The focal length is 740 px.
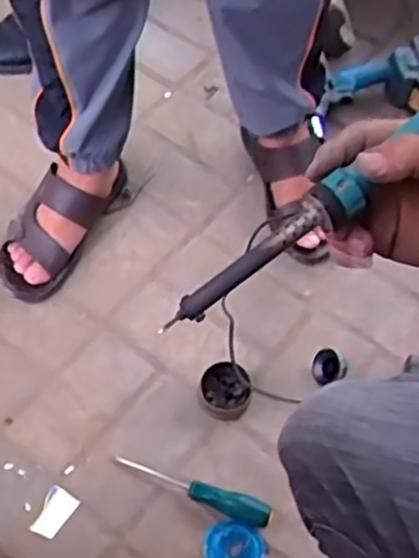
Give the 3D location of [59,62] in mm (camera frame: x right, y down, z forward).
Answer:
(-171, -245, 842)

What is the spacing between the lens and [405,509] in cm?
57.7

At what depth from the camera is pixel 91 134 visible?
0.928 metres

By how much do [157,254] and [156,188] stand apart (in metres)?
0.115

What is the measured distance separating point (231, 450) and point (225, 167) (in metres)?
0.446

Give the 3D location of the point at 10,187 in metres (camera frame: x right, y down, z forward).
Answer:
(-0.292, -0.134, 1.066)

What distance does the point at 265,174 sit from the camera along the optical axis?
1.042 metres

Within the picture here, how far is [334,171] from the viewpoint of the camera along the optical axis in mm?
422

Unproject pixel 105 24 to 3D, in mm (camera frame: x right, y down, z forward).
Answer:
(-116, -280, 824)

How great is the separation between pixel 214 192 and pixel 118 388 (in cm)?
34.3

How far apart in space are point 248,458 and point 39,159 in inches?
20.84

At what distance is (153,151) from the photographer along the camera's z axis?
3.633 feet

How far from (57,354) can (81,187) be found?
229mm

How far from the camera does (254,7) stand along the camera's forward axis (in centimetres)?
78.8

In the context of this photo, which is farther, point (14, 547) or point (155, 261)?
point (155, 261)

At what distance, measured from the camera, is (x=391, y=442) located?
620mm

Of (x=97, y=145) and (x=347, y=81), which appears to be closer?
(x=97, y=145)

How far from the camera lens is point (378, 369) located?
37.29 inches

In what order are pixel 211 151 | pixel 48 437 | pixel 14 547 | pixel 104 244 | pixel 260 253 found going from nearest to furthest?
pixel 260 253
pixel 14 547
pixel 48 437
pixel 104 244
pixel 211 151

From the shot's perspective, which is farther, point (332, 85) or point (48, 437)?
point (332, 85)

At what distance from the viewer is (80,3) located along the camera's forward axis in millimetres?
788

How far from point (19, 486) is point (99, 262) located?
326 millimetres

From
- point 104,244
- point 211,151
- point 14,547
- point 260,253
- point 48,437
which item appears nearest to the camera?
point 260,253
